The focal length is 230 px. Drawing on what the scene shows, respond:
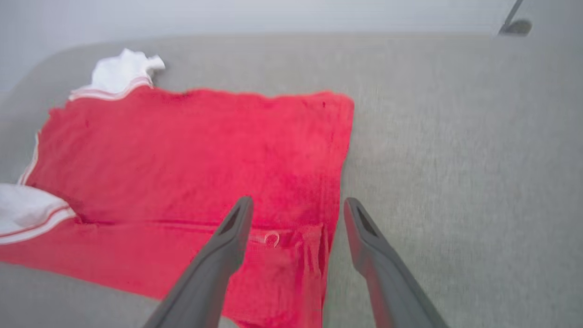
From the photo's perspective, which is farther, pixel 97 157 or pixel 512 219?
pixel 97 157

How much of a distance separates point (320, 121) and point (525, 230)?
0.19 metres

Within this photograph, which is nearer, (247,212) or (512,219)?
(247,212)

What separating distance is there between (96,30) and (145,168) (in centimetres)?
69.4

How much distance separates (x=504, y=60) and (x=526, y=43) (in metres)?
0.05

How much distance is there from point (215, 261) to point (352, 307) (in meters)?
0.14

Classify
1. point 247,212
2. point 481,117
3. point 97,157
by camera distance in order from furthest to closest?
1. point 97,157
2. point 481,117
3. point 247,212

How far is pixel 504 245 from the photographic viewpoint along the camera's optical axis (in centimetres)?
16.5

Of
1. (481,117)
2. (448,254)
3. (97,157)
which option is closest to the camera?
(448,254)

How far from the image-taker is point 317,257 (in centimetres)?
16.7

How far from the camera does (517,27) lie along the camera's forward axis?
17.39 inches

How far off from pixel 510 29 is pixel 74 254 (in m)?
0.75

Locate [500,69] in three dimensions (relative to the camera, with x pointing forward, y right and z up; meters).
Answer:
(0.246, 0.226, 0.103)

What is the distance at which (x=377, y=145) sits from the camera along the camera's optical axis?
0.726 feet

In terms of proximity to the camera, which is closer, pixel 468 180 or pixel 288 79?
pixel 468 180

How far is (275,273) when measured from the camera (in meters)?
0.17

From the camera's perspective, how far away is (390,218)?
0.617ft

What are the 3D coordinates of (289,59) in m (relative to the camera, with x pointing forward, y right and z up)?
(0.309, -0.003, 0.135)

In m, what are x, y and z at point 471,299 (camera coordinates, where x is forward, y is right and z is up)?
(0.155, 0.131, -0.098)

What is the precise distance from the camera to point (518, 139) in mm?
202

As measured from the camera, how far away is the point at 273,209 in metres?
0.20

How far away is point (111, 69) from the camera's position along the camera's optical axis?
0.36m

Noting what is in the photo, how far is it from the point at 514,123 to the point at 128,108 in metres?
0.44
